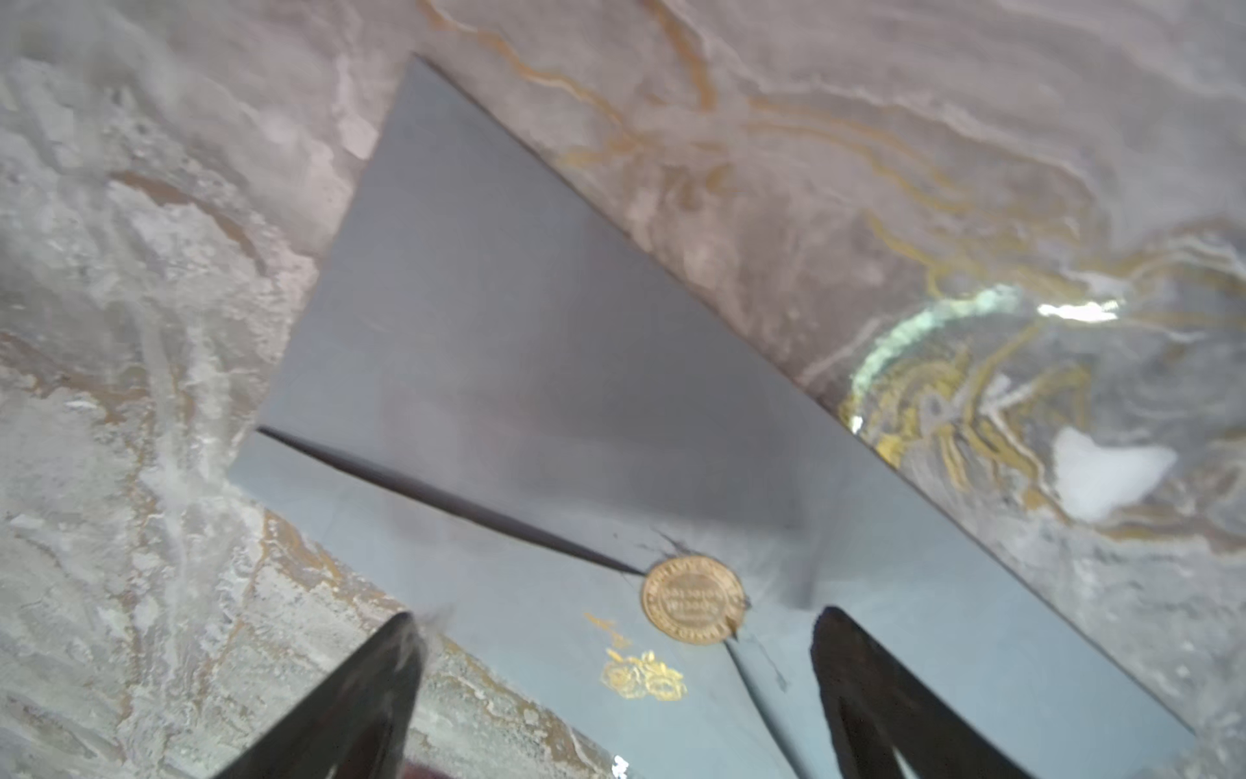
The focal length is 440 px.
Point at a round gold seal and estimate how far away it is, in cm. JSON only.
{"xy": [695, 601], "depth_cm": 11.1}
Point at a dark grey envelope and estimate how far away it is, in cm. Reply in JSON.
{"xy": [539, 370], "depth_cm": 9.8}
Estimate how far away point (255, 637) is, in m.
0.142
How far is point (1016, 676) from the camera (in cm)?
10.3
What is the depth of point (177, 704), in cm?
16.1
